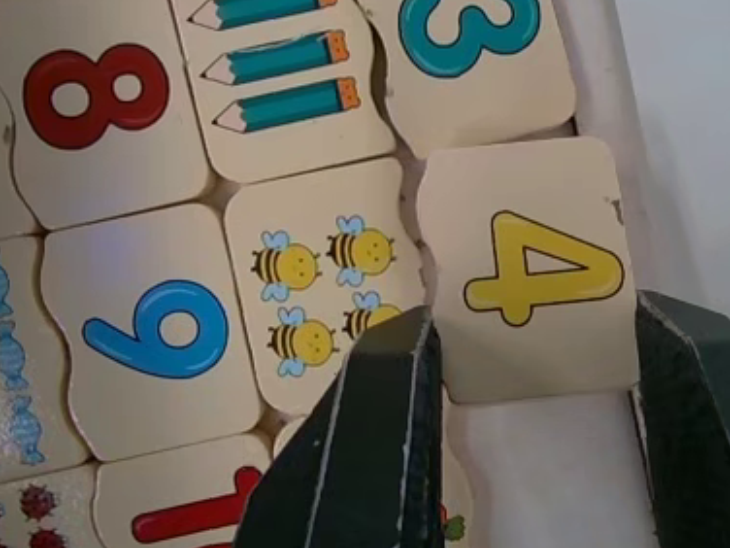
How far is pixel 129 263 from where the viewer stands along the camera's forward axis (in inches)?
4.76

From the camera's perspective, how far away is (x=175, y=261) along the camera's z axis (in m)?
0.120

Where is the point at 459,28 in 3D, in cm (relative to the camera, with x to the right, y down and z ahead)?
(1.4, -3.7, 11.5)

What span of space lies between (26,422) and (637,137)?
0.345 feet

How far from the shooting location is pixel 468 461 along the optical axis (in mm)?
120

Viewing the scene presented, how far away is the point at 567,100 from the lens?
0.114 m

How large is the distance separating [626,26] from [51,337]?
101 mm

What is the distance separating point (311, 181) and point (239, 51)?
0.022 m

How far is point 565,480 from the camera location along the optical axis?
12.0 cm

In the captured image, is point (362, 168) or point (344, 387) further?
point (362, 168)

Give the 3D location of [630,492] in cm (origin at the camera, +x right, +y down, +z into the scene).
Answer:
(4.3, 3.6, 11.9)

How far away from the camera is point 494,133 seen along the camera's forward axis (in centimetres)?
11.5

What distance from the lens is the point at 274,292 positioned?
119 mm

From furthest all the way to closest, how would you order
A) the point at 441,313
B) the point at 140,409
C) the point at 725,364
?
the point at 140,409
the point at 441,313
the point at 725,364

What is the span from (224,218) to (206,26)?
29 millimetres

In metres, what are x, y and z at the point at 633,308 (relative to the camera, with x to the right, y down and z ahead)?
(0.035, 0.004, 0.095)

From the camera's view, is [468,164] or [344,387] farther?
[468,164]

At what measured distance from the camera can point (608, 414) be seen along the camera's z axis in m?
0.118

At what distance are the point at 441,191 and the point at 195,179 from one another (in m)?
0.040

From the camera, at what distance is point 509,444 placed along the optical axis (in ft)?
0.392

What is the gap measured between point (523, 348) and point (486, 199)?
21 mm

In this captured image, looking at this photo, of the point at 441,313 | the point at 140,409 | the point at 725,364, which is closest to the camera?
the point at 725,364
